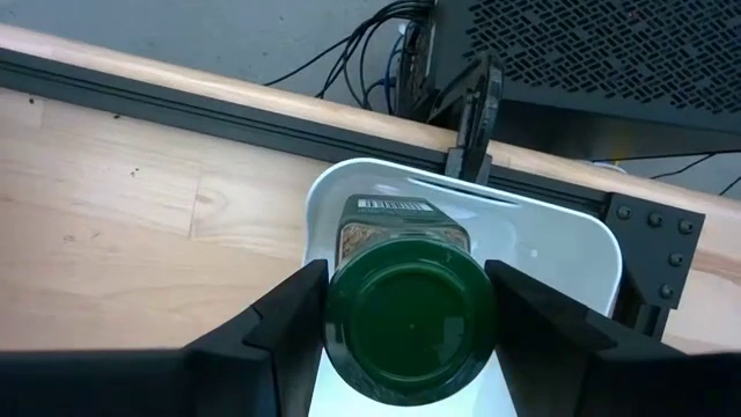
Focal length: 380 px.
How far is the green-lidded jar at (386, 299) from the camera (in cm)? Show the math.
Real size ≈ 4.0 cm
Opposite edges: (327, 296), (493, 306)
Size in pixels = √((493 - 327)² + (306 - 296)²) = 166 px
Depth = focal length × real size / size in pixels = 380 × 4.0 / 166 = 9.2 cm
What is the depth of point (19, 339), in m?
0.227
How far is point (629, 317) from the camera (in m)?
0.238
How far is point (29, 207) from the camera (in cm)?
22.0
